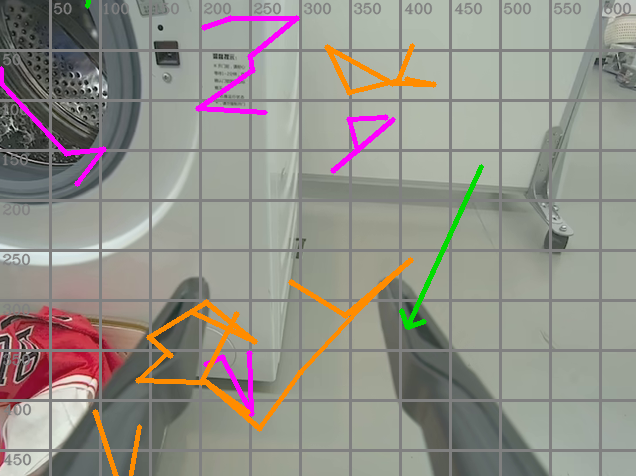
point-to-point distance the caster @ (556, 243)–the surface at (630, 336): 25.8 cm
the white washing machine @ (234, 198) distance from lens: 43.9 cm
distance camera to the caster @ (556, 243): 97.9 cm
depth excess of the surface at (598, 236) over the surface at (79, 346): 61.1 cm
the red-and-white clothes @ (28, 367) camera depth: 41.5 cm
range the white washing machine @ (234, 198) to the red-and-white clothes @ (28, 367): 27.4 cm
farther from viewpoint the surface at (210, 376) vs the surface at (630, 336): the surface at (630, 336)
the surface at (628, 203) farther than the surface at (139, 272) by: 72.1 cm
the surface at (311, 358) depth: 68.0 cm
